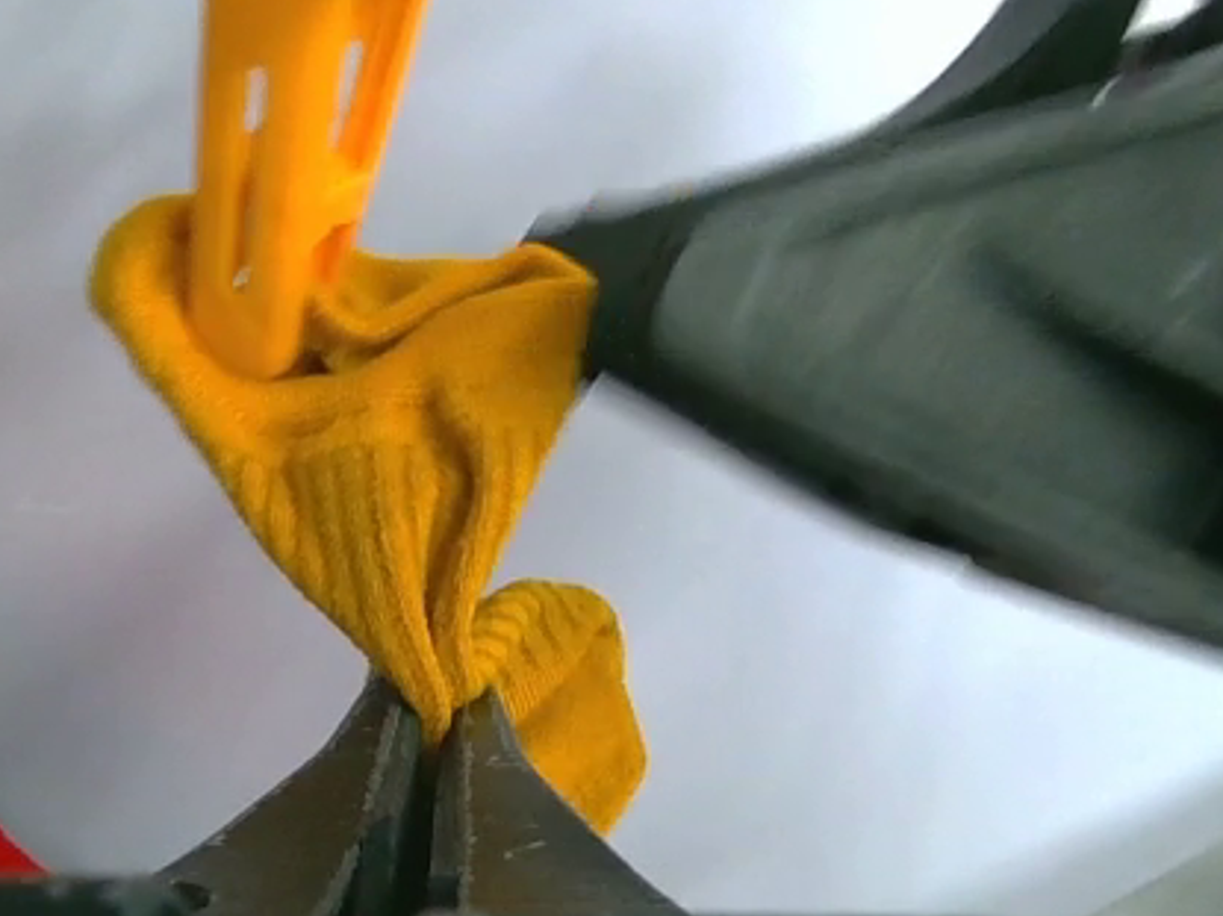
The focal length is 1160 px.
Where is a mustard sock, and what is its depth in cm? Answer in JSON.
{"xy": [384, 466], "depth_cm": 12.6}
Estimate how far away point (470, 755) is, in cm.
10.8
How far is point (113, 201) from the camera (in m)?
0.43
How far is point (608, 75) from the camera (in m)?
0.41
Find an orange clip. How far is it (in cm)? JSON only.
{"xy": [287, 240], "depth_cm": 13.0}
